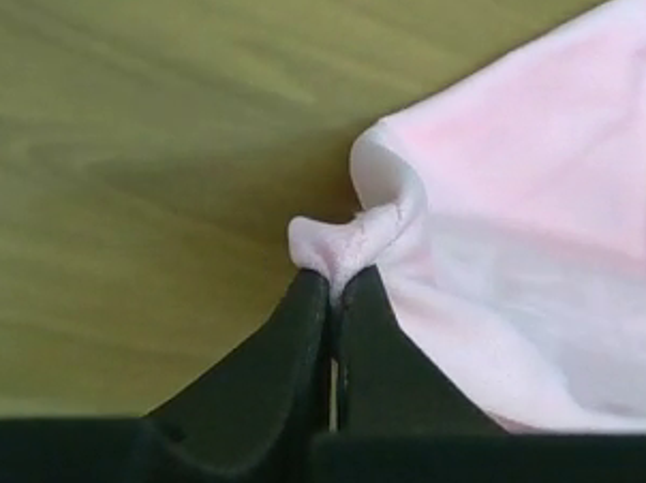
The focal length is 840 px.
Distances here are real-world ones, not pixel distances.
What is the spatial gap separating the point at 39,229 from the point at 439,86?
21.8 centimetres

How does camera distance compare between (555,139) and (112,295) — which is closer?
(112,295)

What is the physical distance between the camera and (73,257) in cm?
33.4

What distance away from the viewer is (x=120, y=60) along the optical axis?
0.35 m

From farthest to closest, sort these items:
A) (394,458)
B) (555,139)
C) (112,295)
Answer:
(555,139), (112,295), (394,458)

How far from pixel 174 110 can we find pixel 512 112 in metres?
0.20

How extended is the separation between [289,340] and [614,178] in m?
0.45

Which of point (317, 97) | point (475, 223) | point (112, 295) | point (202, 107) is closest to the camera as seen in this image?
point (112, 295)

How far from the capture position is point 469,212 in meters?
0.44

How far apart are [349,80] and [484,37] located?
0.326ft

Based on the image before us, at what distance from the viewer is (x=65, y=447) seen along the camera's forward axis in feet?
0.11

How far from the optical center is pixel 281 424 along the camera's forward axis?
0.259 feet

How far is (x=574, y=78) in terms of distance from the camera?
19.54 inches

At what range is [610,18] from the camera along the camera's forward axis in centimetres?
51.2

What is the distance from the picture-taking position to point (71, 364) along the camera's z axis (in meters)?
0.33

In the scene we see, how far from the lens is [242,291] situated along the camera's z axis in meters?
0.37

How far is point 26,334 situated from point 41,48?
0.367 ft

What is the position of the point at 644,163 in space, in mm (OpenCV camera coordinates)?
(208, -50, 526)

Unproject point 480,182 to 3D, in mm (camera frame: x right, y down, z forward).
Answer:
(85, -32, 448)

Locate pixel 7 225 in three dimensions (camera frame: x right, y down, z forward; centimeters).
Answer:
(-11.8, -0.7, 32.3)

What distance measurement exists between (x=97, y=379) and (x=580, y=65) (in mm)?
338

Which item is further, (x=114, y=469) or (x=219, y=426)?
(x=219, y=426)

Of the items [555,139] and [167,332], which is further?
[555,139]
